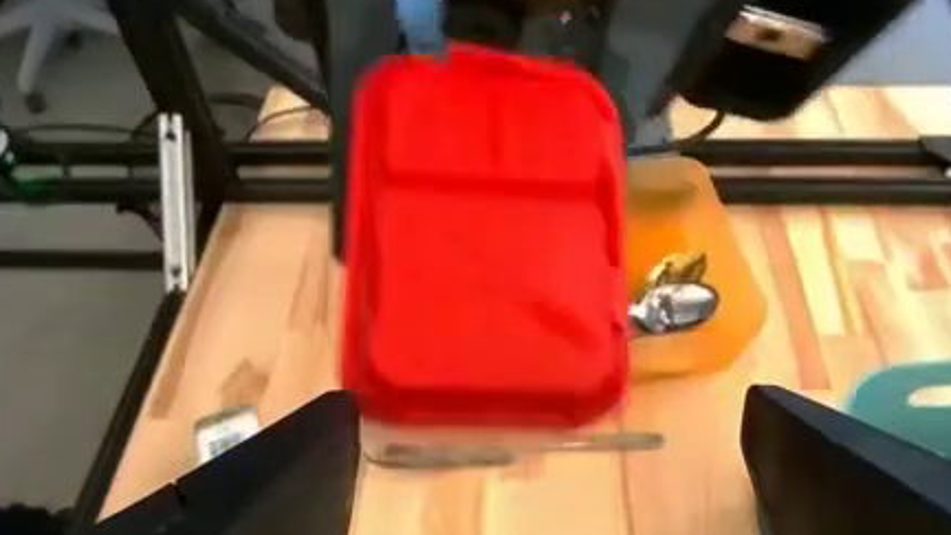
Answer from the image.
> Please tell me the depth of the red flip lid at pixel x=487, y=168 as seen from the camera. Give it in cm. A rough figure will do. Reply in plain English.
The distance from the camera to the red flip lid comes out to 12 centimetres.
> Should the end effector go left or right so it's aligned with the red flip lid? Reply in plain English.
In the photo, the red flip lid is found to the left of the gripper.
> How much do I need to move up or down, in my own frame, to center the gripper on the red flip lid? Give it in cm. A rough figure will do. Reply in plain English.
Seen from the wrist camera, the red flip lid sits off the gripper axis vertically, at 4 centimetres up.
